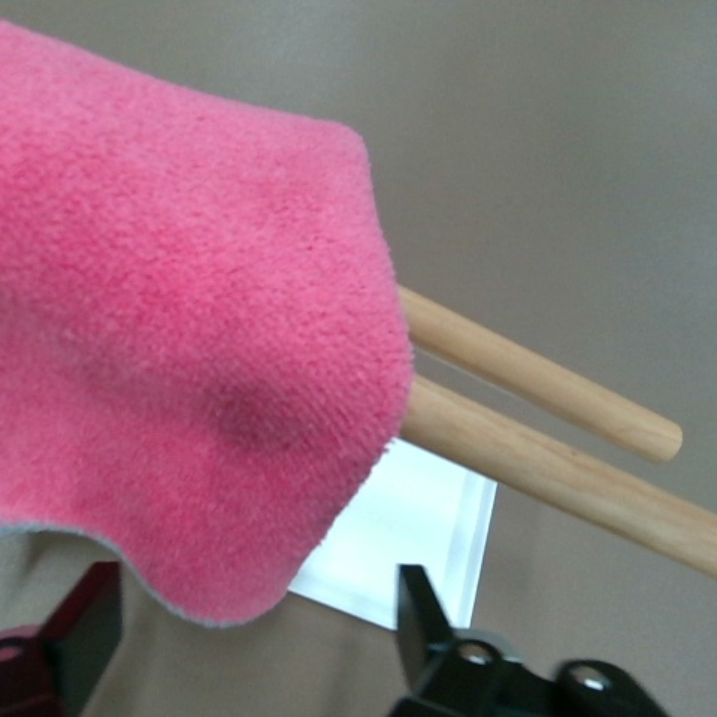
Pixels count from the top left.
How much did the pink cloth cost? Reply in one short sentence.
The photo can't tell me what the cloth cost.
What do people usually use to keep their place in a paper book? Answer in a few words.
A bookmark
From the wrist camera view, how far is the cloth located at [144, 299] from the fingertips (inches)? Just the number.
3.8
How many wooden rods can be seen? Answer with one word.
Two
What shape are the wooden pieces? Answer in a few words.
Long, round rods
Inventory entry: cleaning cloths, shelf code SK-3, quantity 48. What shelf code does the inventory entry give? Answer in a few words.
SK-3
